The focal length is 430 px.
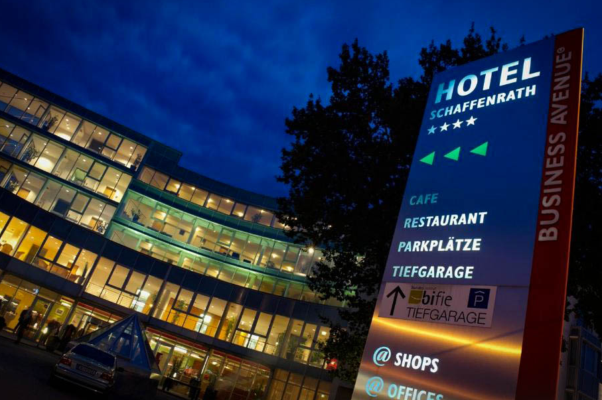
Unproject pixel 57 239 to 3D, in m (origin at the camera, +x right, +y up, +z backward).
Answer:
(-17.19, -2.81, -30.03)

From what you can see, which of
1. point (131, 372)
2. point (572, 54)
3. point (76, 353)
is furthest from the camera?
point (131, 372)

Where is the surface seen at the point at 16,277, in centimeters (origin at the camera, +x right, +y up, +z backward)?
(-1899, -518, -2834)

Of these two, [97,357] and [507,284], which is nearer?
[507,284]

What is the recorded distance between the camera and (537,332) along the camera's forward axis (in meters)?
4.67

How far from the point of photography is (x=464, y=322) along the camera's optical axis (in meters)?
5.34

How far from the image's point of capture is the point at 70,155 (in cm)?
3567

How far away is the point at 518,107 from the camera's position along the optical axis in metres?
6.50

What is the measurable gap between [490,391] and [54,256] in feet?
104

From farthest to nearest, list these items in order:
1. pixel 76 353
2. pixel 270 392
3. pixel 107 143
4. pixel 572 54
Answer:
1. pixel 107 143
2. pixel 270 392
3. pixel 76 353
4. pixel 572 54

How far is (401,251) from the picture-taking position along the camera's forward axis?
6632 millimetres

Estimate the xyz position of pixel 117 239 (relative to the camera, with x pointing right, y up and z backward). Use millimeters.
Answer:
(-15239, -3317, -35487)

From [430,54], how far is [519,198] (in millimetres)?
11770

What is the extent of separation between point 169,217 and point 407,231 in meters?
34.2

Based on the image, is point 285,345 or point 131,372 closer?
point 131,372

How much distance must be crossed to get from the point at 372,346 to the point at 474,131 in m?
3.69

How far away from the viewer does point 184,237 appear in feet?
125

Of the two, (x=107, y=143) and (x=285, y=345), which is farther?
(x=107, y=143)

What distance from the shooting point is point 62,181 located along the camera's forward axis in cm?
3410

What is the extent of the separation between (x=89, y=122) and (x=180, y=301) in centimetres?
1786

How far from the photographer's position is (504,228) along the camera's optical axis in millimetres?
5605

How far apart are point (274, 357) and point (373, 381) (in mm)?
25500

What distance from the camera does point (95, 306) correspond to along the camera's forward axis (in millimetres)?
30335
